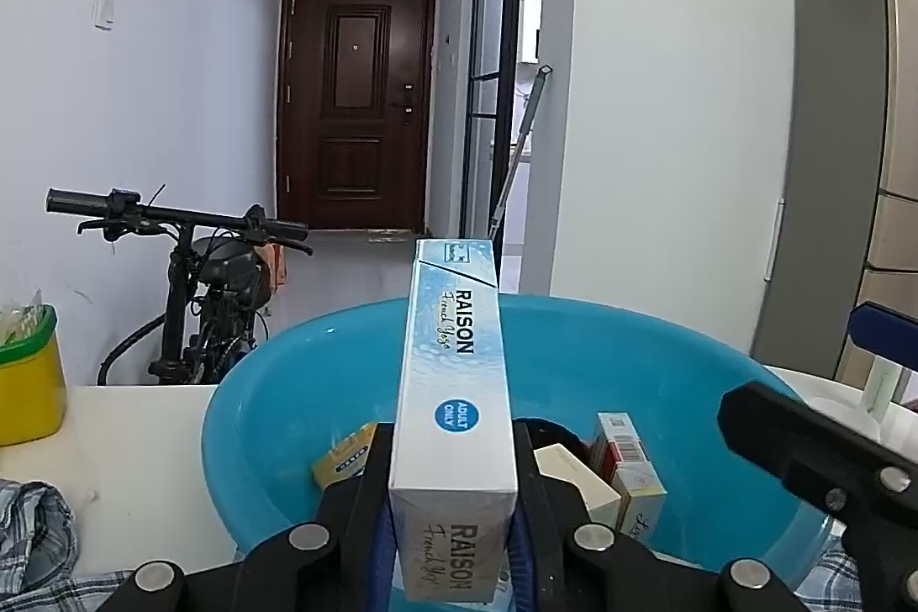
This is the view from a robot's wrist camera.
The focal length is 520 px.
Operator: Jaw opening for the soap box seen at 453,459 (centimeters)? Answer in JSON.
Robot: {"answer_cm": 2.2}
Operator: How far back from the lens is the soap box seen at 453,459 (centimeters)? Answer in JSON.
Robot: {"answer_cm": 9.1}
